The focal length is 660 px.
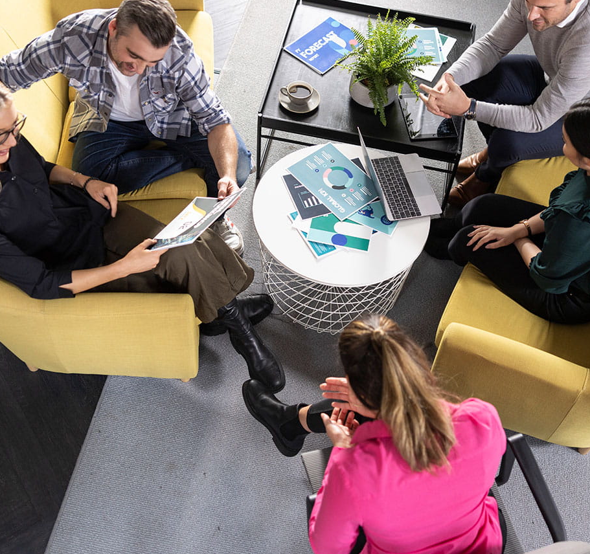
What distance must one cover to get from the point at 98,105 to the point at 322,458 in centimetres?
151

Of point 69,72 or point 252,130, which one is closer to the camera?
point 69,72

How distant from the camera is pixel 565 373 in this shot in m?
1.96

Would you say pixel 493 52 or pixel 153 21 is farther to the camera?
pixel 493 52

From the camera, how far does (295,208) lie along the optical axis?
8.09ft

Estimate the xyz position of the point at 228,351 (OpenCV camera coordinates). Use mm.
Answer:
(-263, 291, 2623)

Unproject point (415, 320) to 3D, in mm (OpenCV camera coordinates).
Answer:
(496, 176, 2742)

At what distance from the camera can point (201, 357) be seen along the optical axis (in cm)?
261

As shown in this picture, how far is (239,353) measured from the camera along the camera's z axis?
2.57m

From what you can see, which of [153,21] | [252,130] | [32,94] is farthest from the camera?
[252,130]

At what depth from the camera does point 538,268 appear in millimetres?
2179

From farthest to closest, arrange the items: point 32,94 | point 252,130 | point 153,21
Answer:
point 252,130, point 32,94, point 153,21

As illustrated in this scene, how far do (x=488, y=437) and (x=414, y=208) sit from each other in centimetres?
118

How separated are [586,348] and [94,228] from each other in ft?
5.61

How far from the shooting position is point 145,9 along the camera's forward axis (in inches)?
81.4

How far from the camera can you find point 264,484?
92.0 inches

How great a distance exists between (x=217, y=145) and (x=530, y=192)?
125cm

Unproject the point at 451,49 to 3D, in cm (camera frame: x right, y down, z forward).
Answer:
(72, -104, 298)

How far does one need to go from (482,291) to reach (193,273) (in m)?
1.02

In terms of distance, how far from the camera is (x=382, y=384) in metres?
1.38

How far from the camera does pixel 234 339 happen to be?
8.32 feet

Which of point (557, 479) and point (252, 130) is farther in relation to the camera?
point (252, 130)

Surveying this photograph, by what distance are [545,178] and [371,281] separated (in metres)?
0.94
